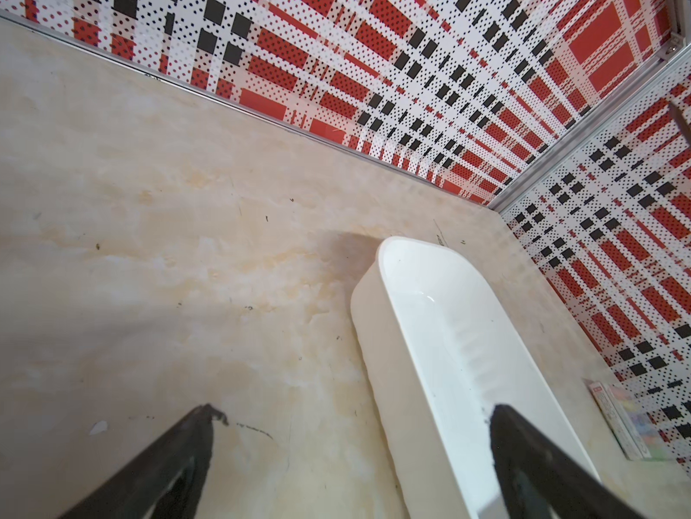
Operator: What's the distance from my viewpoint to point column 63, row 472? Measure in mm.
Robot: 126
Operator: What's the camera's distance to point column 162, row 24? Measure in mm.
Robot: 320
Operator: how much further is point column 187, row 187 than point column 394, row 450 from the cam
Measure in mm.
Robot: 49
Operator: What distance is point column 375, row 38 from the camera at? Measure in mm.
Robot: 404
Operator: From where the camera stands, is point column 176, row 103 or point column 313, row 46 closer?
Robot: point column 176, row 103
